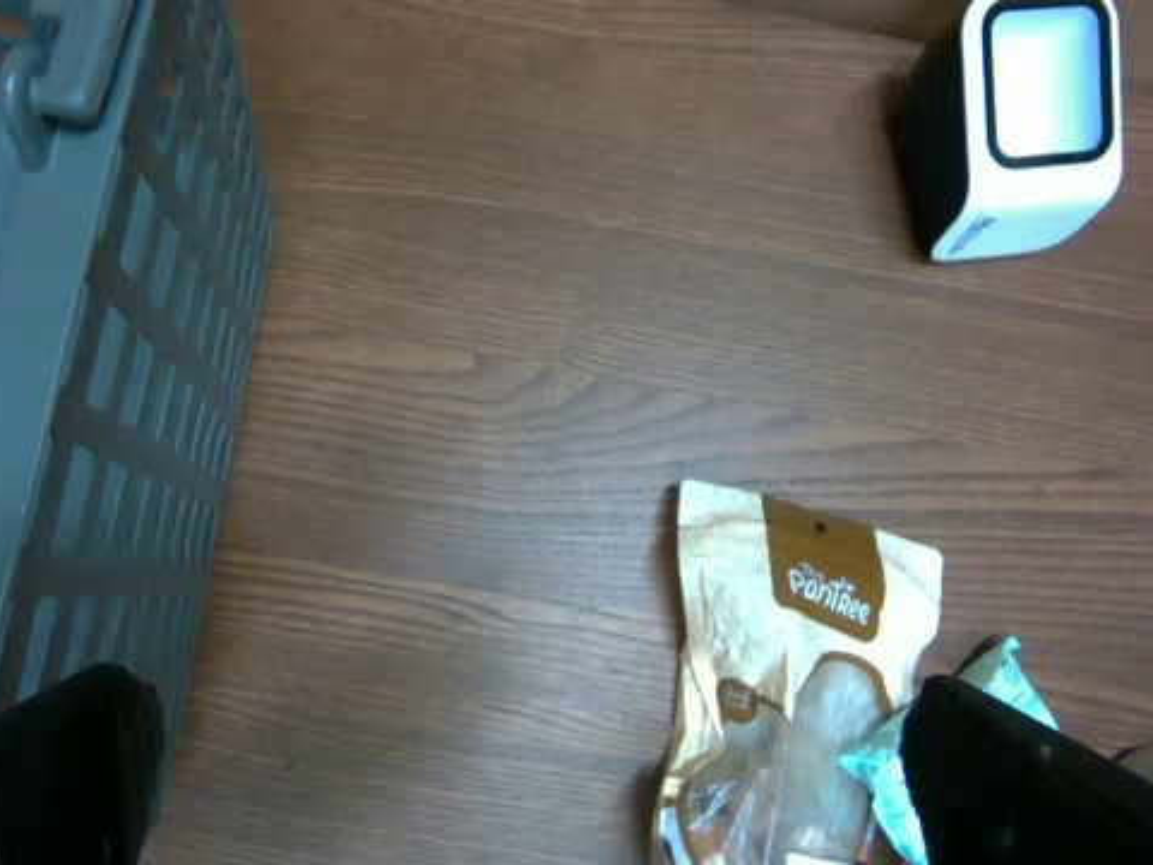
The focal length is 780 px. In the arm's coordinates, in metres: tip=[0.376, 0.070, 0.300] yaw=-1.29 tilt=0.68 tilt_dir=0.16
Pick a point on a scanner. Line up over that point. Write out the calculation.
Scanner: pixel (1026, 121)
Spot straight below the gripper: (459, 634)
Error right in the picture ~ 0.283 m
Error up in the picture ~ 0.262 m
Picture right, in the arm's axes = (cos(yaw), sin(yaw)) = (cos(-1.29), sin(-1.29)) = (0.277, -0.961)
Picture up, in the arm's axes = (-sin(yaw), cos(yaw)) = (0.961, 0.277)
Move = error right * picture right + error up * picture up = 0.283 * (0.277, -0.961) + 0.262 * (0.961, 0.277) = (0.330, -0.199) m
New position = tip + move = (0.376, 0.070) + (0.330, -0.199) = (0.706, -0.129) m
Distance to move = sqrt(0.330**2 + (-0.199)**2) = 0.385 m
Lined up before moving (within 0.02 m)? 0.385 >= 0.02, so no
